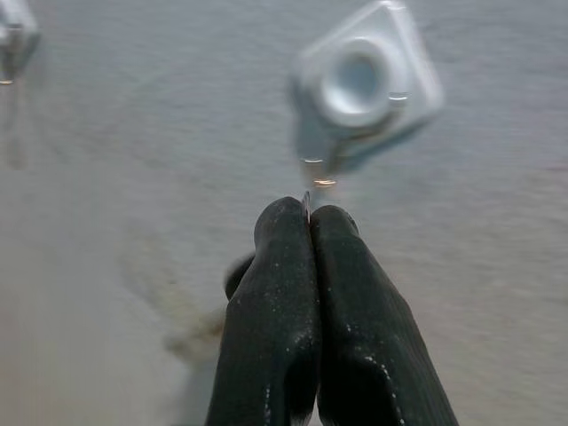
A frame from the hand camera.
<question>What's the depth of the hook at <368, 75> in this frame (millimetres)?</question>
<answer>120 mm.</answer>
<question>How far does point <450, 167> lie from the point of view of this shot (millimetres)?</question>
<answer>122 mm.</answer>
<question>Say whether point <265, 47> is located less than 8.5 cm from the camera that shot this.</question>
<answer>No.</answer>
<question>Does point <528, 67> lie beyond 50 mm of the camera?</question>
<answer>Yes.</answer>
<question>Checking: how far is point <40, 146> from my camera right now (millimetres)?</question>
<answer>230 mm.</answer>
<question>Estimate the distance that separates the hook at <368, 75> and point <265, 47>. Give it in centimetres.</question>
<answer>4.6 cm.</answer>
